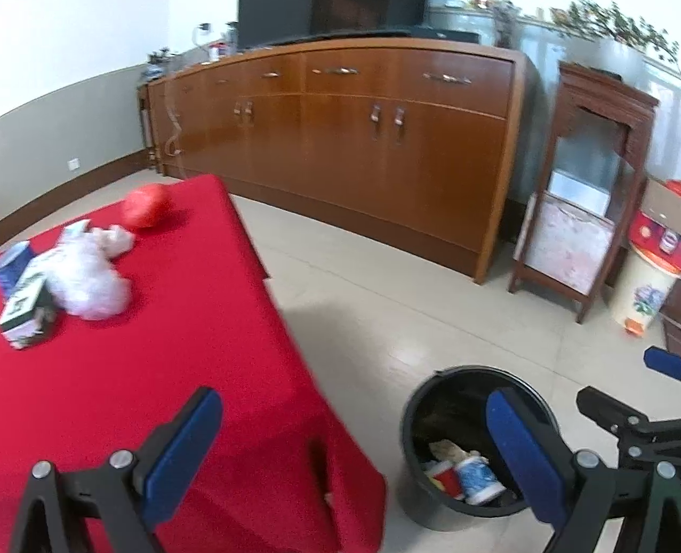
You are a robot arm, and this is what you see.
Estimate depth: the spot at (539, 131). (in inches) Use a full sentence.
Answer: In camera coordinates, the spot at (539, 131) has a depth of 40 inches.
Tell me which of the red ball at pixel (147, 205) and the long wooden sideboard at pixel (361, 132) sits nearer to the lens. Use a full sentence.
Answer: Looking at the red ball at pixel (147, 205) and the long wooden sideboard at pixel (361, 132), what sits nearer the lens is the red ball.
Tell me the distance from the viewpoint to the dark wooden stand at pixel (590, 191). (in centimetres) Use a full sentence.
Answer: The distance between the lens and the dark wooden stand at pixel (590, 191) is 83 centimetres.
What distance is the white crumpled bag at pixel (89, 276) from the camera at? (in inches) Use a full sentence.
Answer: The white crumpled bag at pixel (89, 276) sits 9 inches from the camera.
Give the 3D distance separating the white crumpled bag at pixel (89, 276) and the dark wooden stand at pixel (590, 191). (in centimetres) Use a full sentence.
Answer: distance from the white crumpled bag at pixel (89, 276) to the dark wooden stand at pixel (590, 191) is roughly 125 centimetres
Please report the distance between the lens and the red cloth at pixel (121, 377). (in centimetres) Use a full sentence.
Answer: The red cloth at pixel (121, 377) lies at roughly 19 centimetres from the camera.
